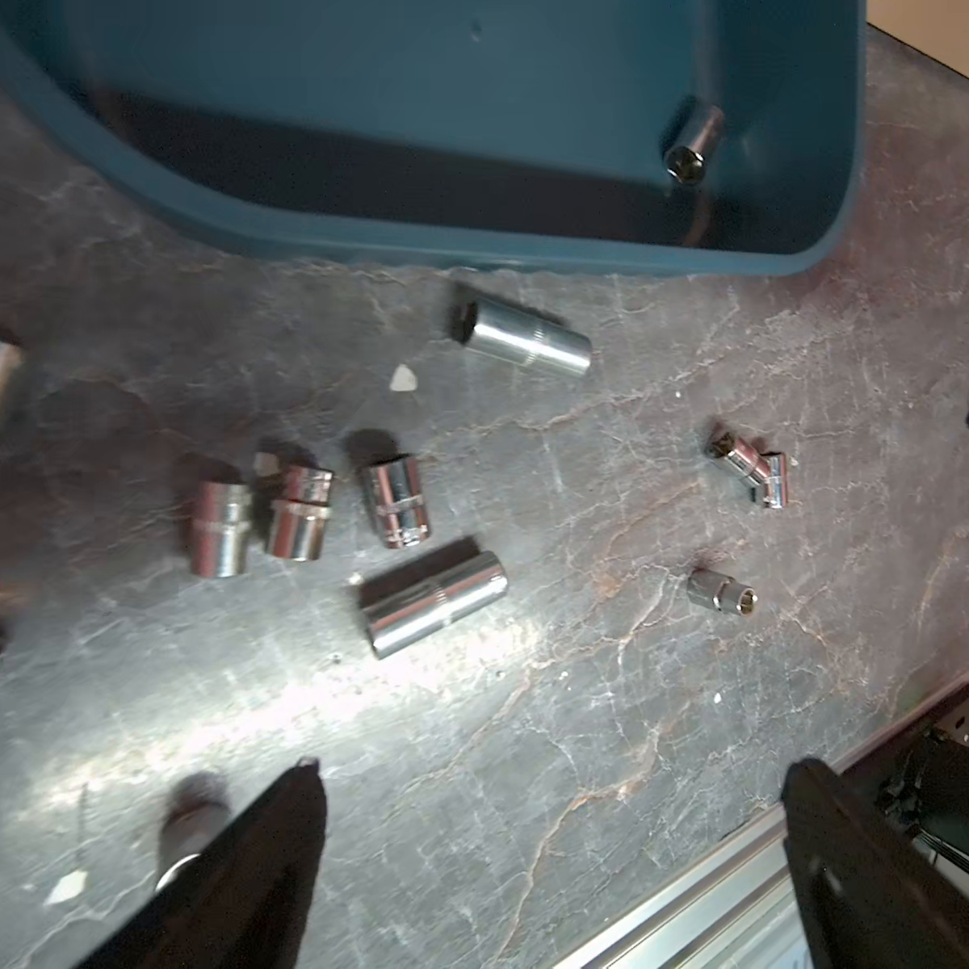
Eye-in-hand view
After exchanging the two side halves of this picture, would the left half contain the small chrome socket located at (718, 590)? Answer: Yes.
If you push the fat chrome socket located at (304, 509) sideways from its right side, as seen from the camera, does it move toward the gripper or away from the gripper? Answer: Away from the gripper.
After a vertical cut through the gripper's center, which piece, left or right, should I keep to hold on to the small chrome socket located at (718, 590)? Answer: Right.
From the middle of the image, which direction, left or right, should a sideways sweep go so that it reaches the border having never met the fat chrome socket located at (304, 509)? Answer: Right.
